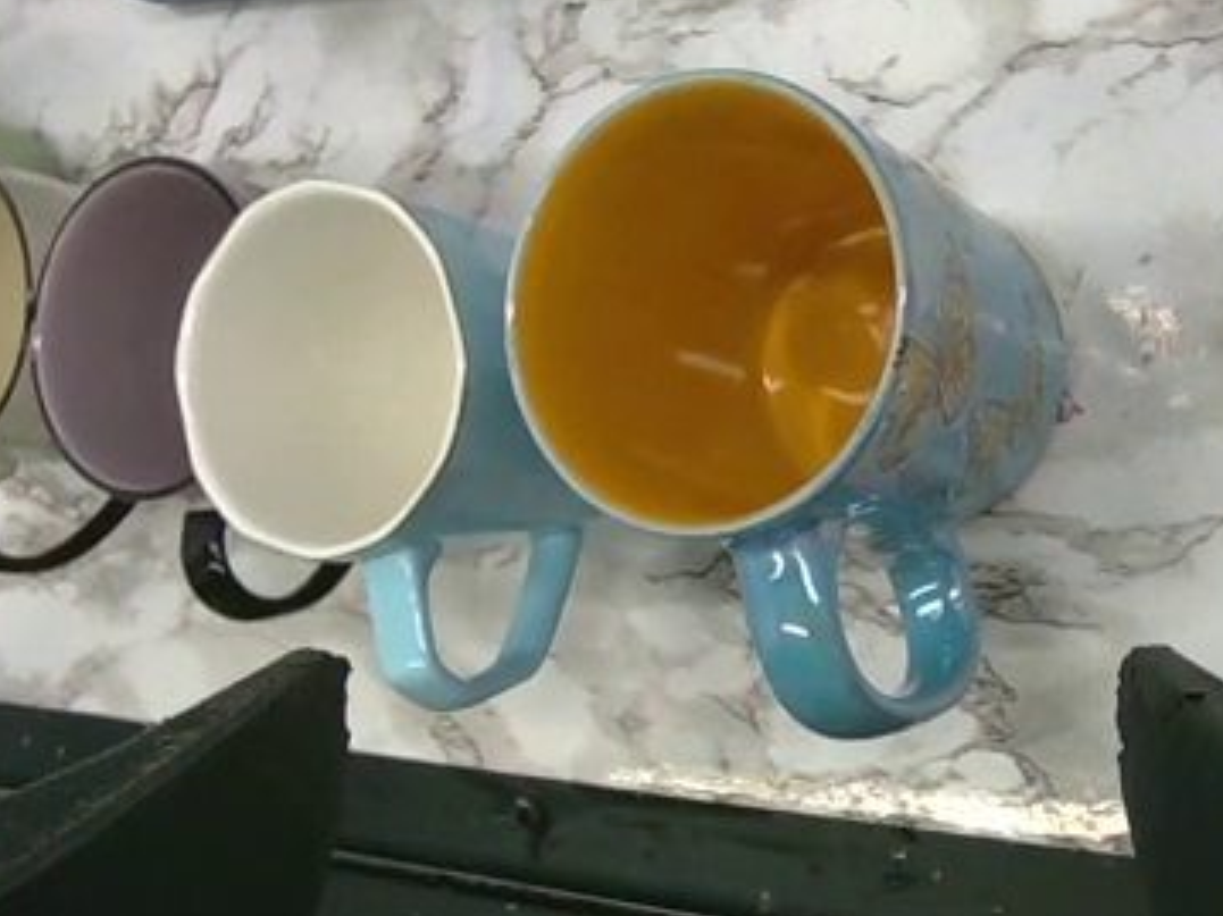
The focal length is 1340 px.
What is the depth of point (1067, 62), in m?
0.331
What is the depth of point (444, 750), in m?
0.412
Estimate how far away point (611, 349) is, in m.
0.276
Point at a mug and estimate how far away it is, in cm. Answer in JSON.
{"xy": [778, 349], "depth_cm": 34.0}
